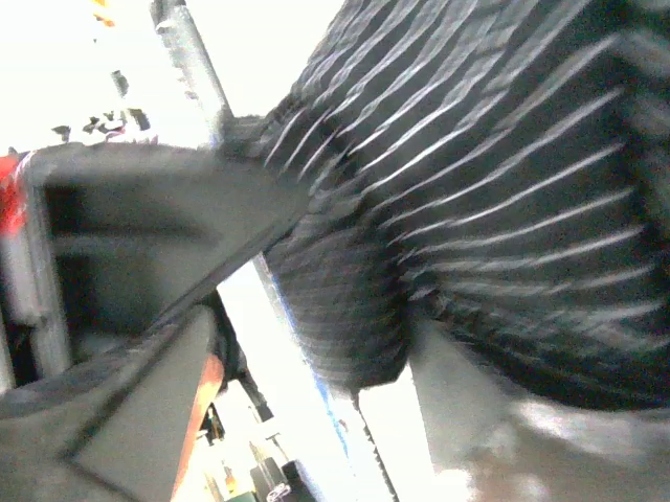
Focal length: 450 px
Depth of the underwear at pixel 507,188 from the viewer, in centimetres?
about 9 cm

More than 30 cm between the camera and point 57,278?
no

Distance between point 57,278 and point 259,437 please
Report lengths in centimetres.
about 77 cm

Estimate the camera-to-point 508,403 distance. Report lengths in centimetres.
about 7 cm

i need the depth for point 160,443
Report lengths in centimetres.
about 9 cm

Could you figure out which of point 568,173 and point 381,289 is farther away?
point 381,289

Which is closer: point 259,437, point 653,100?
point 653,100

